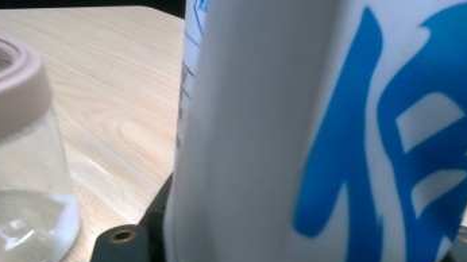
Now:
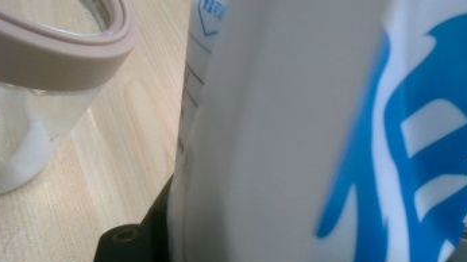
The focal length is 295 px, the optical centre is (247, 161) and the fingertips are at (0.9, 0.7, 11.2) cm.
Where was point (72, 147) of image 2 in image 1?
[89, 193]
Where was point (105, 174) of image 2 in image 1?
[141, 206]
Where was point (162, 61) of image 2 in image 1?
[138, 93]
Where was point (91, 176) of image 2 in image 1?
[127, 213]
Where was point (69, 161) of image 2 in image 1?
[99, 210]
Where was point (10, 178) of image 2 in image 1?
[59, 247]
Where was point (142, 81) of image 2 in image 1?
[130, 118]
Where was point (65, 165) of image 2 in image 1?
[98, 215]
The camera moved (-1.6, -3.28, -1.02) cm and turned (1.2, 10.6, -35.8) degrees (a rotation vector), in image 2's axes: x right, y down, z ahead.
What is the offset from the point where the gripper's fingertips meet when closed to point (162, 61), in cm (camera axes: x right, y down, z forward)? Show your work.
Same point in image 1: (138, 93)
Lens distortion: small
Corrected for the turn = (138, 93) rotated by (-1.2, -10.6, 35.8) degrees = (141, 23)
Shift in y = 23 − 61 = -38 px
Pixels from centre = 23 − 161 = -138 px
Depth = (focal length × move down − pixels from centre × move ahead) ÷ shift = (295 × (-3.28) − (-138) × (-1.02)) ÷ (-38) = (-967.6 − 140.76) ÷ (-38) = -1108.36 ÷ (-38) = 29.2 cm
Right of the camera = (x − centre x) × depth ÷ focal length = (162 − 247) × 29.2 ÷ 295 = -8.4 cm
Down from the camera = (y − centre y) × depth ÷ focal length = (61 − 161) × 29.2 ÷ 295 = -9.9 cm
Offset = (right, down, depth) − fingertips = (-8.4, -9.9, 29.2) − (0.9, 0.7, 11.2) = (-9.3, -10.6, 18.0) cm
Is that point where the fingertips would close? no
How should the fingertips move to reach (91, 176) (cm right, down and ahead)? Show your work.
Same point in image 1: (127, 213)
Lens distortion: small
Corrected for the turn = (127, 213) rotated by (-1.2, -10.6, 35.8) degrees = (50, 118)
Shift in y = 118 − 176 = -58 px
Pixels from centre = 118 − 161 = -43 px
Depth = (focal length × move down − pixels from centre × move ahead) ÷ shift = (295 × (-3.28) − (-43) × (-1.02)) ÷ (-58) = (-967.6 − 43.86) ÷ (-58) = -1011.46 ÷ (-58) = 17.4 cm
Right of the camera = (x − centre x) × depth ÷ focal length = (91 − 247) × 17.4 ÷ 295 = -9.2 cm
Down from the camera = (y − centre y) × depth ÷ focal length = (176 − 161) × 17.4 ÷ 295 = 0.9 cm
Offset = (right, down, depth) − fingertips = (-9.2, 0.9, 17.4) − (0.9, 0.7, 11.2) = (-10.1, 0.2, 6.2) cm
Is that point where the fingertips would close? no
